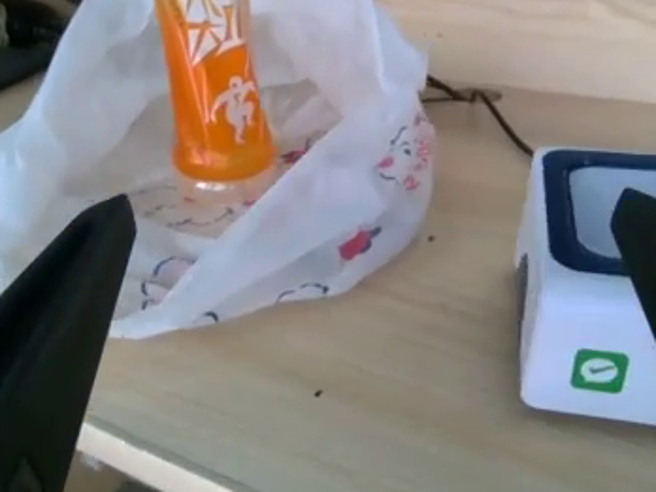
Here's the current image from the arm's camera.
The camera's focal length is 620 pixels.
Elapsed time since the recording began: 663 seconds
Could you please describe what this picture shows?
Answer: The picture shows an orange bottle in an open white plastic bag, beside a white device with a dark blue-rimmed top and a green logo, with black gripper fingers at the edges.
Depth-wise, which is further back, the point at x=183, y=321 or the point at x=459, y=249? Return JSON.
Answer: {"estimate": "point at x=459, y=249"}
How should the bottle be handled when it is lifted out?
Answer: Grip it firmly and keep it upright.
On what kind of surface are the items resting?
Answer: They are resting on a light wooden surface.
Depth to the white plastic shopping bag at pixel x=34, y=219, please. (in m) No need to be exact. Return JSON.
Answer: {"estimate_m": 0.34}
How far does the point at x=513, y=332 lie from the point of view of this shot, in m? No need to be exact. Return JSON.
Answer: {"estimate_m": 0.29}
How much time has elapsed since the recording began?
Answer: The elapsed time is 663 seconds.
